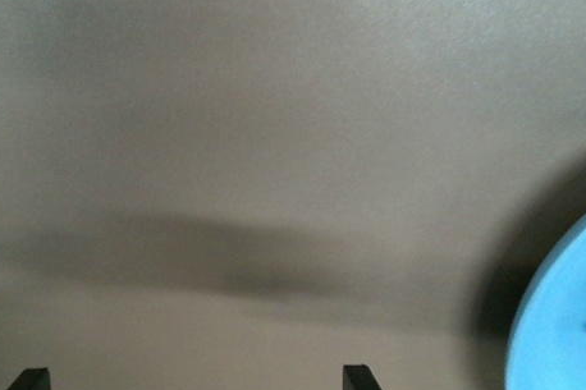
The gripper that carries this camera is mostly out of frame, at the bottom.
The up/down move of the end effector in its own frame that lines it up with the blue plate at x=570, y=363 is 2.0 centimeters down.
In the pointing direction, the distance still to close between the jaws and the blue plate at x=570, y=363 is 4.6 centimeters.
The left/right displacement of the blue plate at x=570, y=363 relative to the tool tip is 15.9 centimeters right.
